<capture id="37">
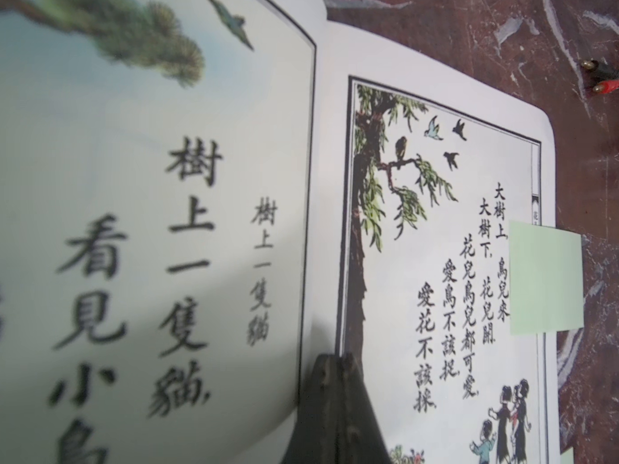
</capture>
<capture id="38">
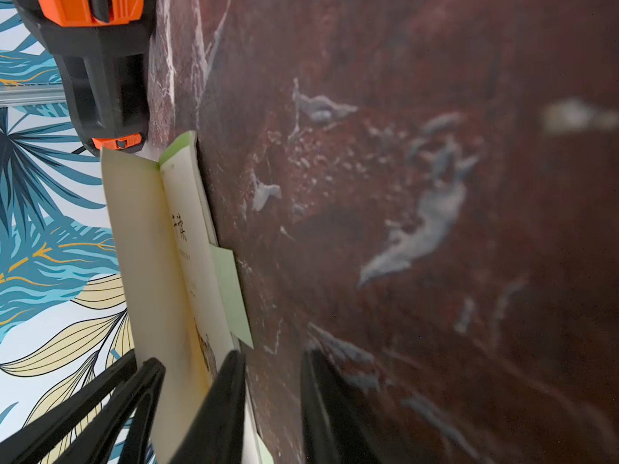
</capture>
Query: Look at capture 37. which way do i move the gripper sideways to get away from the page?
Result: right
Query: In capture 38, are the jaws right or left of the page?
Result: right
